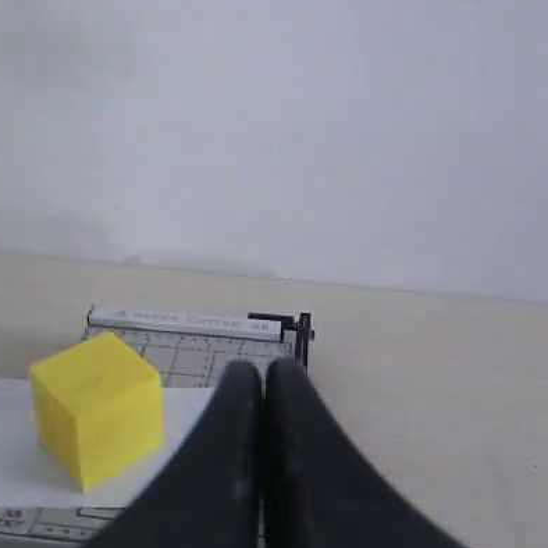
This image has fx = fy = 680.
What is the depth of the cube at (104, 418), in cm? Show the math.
Physical size ≈ 8.6 cm
Endpoints: (72, 346), (126, 467)
Size in pixels = √((126 - 72)² + (467 - 346)²) = 133 px
Depth = focal length · physical size / size in pixels = 680 · 8.6 / 133 = 44.0 cm
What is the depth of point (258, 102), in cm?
62.1
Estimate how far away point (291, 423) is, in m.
0.093
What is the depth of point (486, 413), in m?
0.555
